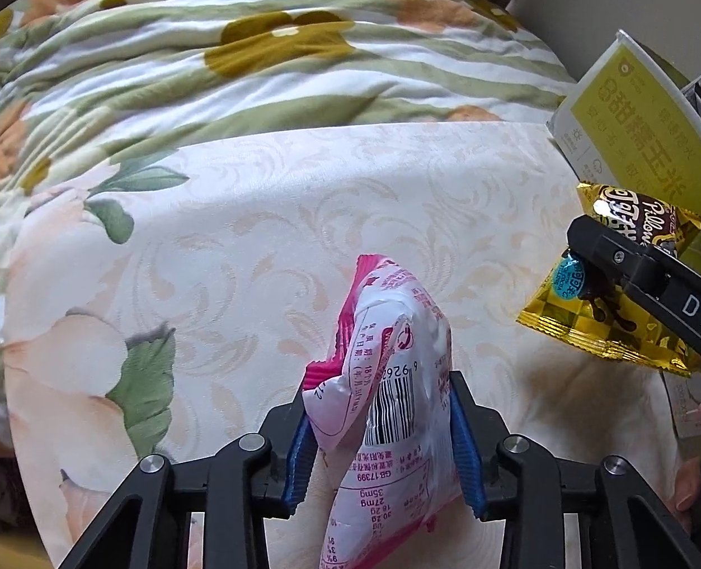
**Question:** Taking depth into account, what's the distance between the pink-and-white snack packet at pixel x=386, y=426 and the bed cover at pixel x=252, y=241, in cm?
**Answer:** 10.6 centimeters.

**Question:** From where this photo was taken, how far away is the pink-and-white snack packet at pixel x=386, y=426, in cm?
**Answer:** 9.0 centimeters.

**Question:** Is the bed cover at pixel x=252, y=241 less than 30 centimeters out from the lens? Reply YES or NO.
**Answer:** YES.

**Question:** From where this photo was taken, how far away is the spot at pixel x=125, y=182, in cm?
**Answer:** 16.0 centimeters.

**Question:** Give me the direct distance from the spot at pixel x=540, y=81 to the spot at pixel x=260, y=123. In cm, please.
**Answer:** 68.2 centimeters.

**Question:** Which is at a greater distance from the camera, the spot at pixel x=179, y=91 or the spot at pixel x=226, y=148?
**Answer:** The spot at pixel x=179, y=91.

